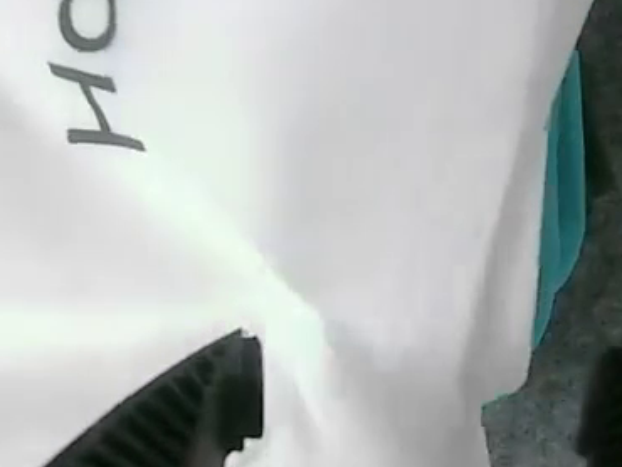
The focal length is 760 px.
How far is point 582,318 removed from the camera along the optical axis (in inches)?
8.40

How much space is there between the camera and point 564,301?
212mm

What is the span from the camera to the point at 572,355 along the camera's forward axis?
21.8 centimetres

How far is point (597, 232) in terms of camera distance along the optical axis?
0.670 feet

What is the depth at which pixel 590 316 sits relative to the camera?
8.40 inches
